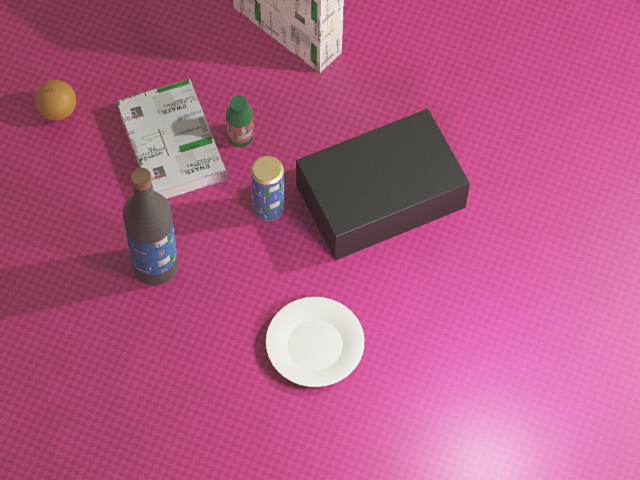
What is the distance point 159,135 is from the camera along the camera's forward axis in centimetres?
322.5

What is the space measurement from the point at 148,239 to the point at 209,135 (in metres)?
0.309

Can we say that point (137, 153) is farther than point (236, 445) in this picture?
Yes

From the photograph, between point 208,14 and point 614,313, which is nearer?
point 614,313

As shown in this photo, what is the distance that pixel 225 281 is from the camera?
3136 mm

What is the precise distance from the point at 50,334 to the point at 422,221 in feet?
2.098

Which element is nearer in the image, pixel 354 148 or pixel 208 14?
pixel 354 148

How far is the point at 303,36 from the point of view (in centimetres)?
326.4

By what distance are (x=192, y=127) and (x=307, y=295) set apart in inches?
14.13

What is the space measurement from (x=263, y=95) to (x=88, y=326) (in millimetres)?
521

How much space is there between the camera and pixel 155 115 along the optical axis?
324.2cm

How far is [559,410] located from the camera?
3037 mm

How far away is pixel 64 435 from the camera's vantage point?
301.0cm

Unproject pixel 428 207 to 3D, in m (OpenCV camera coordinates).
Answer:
(0.178, -0.053, 3.136)

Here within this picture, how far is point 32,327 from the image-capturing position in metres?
3.095

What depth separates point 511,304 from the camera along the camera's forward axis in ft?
10.242

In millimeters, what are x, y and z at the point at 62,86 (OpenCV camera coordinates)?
(-436, -260, 3234)
